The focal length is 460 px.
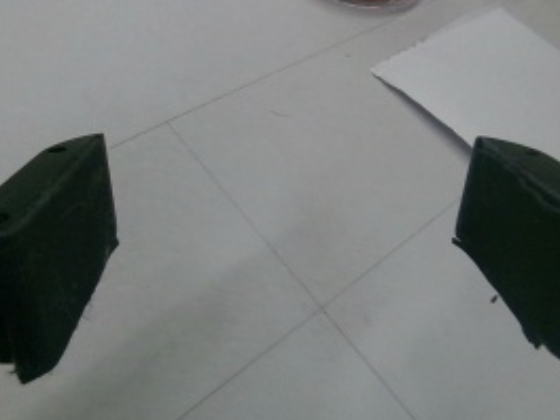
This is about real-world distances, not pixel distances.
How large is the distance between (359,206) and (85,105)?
0.112 m

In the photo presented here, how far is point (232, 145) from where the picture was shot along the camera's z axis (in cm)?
17.8

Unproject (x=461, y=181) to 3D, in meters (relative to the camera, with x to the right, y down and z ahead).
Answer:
(0.073, -0.012, 0.190)

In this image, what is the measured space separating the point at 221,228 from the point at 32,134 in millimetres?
78

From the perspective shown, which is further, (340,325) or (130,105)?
(130,105)

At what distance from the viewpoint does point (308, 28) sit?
0.224 m

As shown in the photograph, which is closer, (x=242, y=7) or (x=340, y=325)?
(x=340, y=325)

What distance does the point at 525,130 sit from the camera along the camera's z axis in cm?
21.2

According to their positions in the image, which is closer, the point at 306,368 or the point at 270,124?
the point at 306,368

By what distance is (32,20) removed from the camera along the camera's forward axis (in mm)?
194

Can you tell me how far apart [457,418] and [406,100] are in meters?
0.131

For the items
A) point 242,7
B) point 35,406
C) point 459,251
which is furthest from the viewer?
point 242,7

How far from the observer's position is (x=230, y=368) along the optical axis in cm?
13.5

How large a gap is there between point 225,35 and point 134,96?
0.186 feet

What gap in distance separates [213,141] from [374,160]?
0.213 feet

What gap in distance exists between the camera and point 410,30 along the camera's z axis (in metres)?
0.238

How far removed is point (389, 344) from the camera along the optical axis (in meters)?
0.148

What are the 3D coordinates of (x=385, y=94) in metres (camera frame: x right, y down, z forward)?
(0.047, -0.052, 0.209)

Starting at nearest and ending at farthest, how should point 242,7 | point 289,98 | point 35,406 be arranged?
point 35,406 < point 289,98 < point 242,7

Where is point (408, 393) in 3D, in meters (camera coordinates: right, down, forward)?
(0.038, 0.055, 0.141)

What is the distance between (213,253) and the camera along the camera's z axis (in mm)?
153

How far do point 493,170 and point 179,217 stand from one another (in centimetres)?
10.1

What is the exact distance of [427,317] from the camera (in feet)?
0.509
